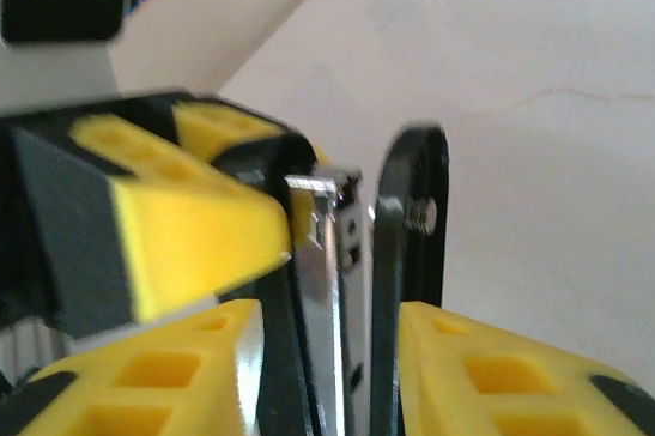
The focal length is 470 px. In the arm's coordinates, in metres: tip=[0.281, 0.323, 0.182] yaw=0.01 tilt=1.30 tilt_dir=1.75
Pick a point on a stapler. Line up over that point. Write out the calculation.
Stapler: at (408, 216)
Where the gripper would land: (372, 356)
Error right in the image ~ 0.020 m
Error up in the image ~ 0.018 m
Image right, in the arm's axes = (cos(yaw), sin(yaw)) = (cos(0.01), sin(0.01)) = (1.000, 0.010)
Image up, in the arm's axes = (-sin(yaw), cos(yaw)) = (-0.010, 1.000)
Move = error right * image right + error up * image up = 0.020 * (1.000, 0.010) + 0.018 * (-0.010, 1.000) = (0.020, 0.018) m
Goal = tip + move = (0.281, 0.323) + (0.020, 0.018) = (0.301, 0.341) m
Distance to move = sqrt(0.020**2 + 0.018**2) = 0.027 m
Lined up before moving (within 0.02 m)? 0.027 >= 0.02, so no
